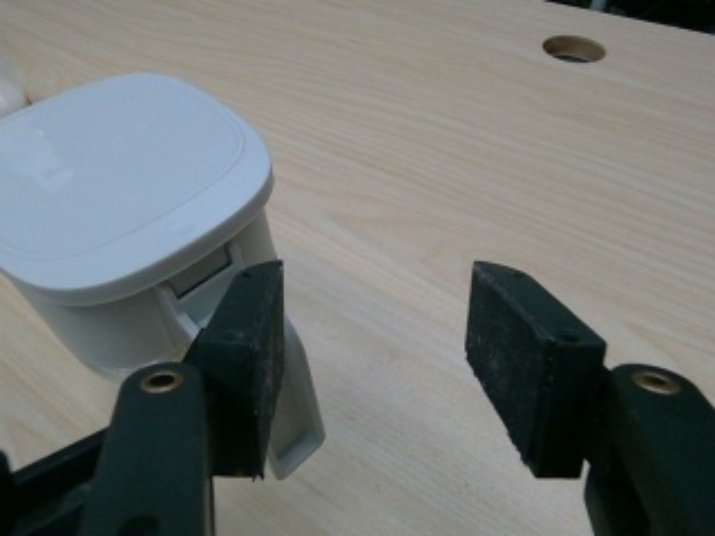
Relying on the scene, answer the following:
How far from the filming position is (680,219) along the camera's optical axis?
0.916 ft

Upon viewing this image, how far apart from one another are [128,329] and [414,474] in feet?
0.405

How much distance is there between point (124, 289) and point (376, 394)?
13.0 centimetres

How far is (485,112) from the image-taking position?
1.140 feet

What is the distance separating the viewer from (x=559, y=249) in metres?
0.264

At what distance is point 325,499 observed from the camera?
0.597ft

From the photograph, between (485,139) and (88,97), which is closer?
(88,97)

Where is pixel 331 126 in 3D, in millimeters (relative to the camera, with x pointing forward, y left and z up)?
(337, 18, 99)

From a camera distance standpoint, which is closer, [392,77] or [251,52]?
[392,77]

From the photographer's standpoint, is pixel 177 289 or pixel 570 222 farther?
pixel 570 222

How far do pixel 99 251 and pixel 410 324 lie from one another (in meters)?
0.153

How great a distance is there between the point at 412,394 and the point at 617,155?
218 millimetres

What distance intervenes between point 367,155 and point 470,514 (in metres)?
0.216

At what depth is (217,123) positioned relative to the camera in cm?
13.8

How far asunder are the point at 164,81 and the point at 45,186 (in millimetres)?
54

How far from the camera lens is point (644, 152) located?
31.7cm

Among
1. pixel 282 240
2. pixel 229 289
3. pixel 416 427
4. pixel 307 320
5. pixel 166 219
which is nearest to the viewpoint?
pixel 229 289

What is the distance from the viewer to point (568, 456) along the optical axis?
0.249 feet

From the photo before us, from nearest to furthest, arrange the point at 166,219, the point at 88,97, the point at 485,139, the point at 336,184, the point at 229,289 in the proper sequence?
1. the point at 229,289
2. the point at 166,219
3. the point at 88,97
4. the point at 336,184
5. the point at 485,139

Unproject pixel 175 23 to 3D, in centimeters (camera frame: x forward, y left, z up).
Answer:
(44.6, 17.1, 23.0)

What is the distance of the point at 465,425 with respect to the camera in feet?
0.659

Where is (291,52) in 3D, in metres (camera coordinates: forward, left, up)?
(0.406, 0.056, 0.182)

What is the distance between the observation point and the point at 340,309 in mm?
238
